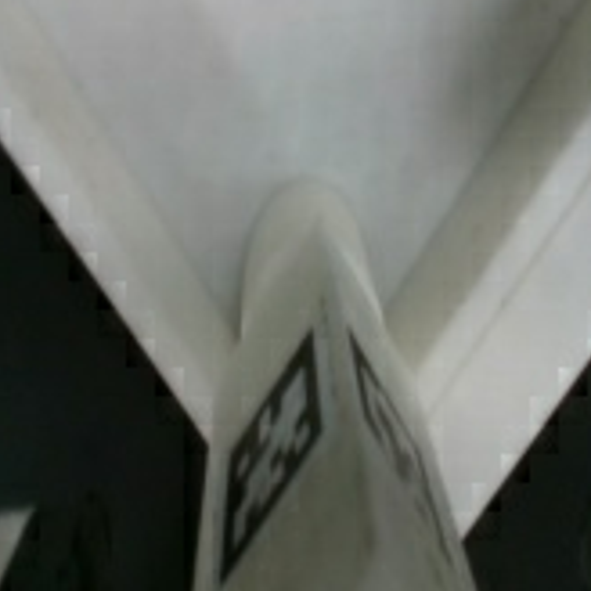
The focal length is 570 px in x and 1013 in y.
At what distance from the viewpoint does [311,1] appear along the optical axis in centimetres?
14.0

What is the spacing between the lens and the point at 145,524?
16.9 centimetres

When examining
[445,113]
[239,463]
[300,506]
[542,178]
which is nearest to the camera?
[300,506]

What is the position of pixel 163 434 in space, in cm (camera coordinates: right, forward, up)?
(-3.7, 16.3, -2.2)

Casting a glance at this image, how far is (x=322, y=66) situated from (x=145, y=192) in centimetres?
4.9

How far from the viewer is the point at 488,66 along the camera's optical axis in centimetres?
14.5

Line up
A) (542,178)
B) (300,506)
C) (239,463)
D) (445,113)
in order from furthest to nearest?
(445,113), (542,178), (239,463), (300,506)

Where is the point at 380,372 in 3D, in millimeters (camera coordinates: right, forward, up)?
(15, 99, -8)

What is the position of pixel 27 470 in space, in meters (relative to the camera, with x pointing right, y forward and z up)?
(-0.075, 0.163, -0.027)

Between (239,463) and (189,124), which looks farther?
(189,124)

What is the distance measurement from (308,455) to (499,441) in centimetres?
7.6

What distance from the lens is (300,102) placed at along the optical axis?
145 mm

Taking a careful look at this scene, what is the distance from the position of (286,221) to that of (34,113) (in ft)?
0.188

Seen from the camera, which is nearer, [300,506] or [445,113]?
[300,506]

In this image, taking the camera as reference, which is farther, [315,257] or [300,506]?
[315,257]

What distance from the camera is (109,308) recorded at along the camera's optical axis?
0.155 meters

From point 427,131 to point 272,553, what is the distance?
0.304ft

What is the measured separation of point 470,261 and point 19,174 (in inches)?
4.47

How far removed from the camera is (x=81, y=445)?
6.40 inches

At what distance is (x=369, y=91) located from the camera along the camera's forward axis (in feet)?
0.477

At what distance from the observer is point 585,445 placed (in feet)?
0.560

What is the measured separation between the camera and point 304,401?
3.43 inches

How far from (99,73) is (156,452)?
61 mm
